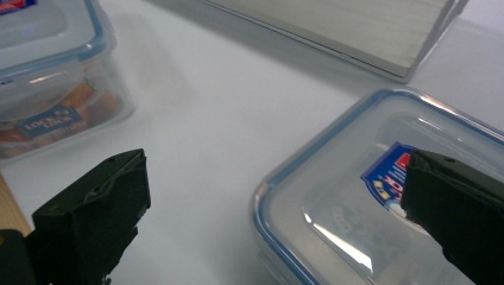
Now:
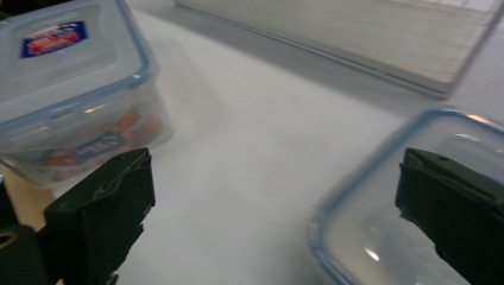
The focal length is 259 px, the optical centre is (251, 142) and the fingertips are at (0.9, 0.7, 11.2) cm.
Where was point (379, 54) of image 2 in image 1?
[344, 36]
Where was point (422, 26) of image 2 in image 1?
[388, 12]
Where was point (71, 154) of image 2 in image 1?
[18, 129]
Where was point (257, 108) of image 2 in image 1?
[221, 88]
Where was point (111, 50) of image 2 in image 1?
[62, 18]
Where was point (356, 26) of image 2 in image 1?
[325, 9]
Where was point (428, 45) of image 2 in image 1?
[392, 31]
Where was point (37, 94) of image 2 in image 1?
out of view
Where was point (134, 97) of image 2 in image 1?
[87, 70]
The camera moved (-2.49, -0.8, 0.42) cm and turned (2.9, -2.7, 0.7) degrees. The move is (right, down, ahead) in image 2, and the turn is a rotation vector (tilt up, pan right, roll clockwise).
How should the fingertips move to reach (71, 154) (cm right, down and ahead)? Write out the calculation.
Match in image 1: (18, 129)
Lens distortion: small
Without the rotation = (18, 129) rotated by (-2.9, 2.7, -0.7) degrees = (39, 145)
Parallax in x = 39 - 71 = -32 px
Pixels from centre = 39 - 251 = -212 px
Depth = (focal length * move right - pixels from centre * move ahead) / parallax = (259 * (-2.49) - (-212) * 0.42) / (-32) = (-644.91 - (-89.04)) / (-32) = -555.87 / (-32) = 17.4 cm
Right of the camera = (x - centre x) * depth / focal length = (71 - 251) * 17.4 / 259 = -12.1 cm
Down from the camera = (y - centre y) * depth / focal length = (154 - 142) * 17.4 / 259 = 0.8 cm
From the fingertips = (right, down, depth) - fingertips = (-12.1, 0.8, 17.4) - (0.9, 0.7, 11.2) = (-13.0, 0.1, 6.2) cm
Is that point where the fingertips would close? no
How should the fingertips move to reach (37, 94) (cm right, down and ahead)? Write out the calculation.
Match in image 1: out of view, so can't triangulate
Depth ≈ 16.7 cm
Right of the camera ≈ -14.0 cm
Down from the camera ≈ -3.1 cm
From the fingertips = (right, down, depth) - fingertips = (-14.0, -3.1, 16.7) - (0.9, 0.7, 11.2) = (-14.9, -3.8, 5.5) cm
Is that point where the fingertips would close? no
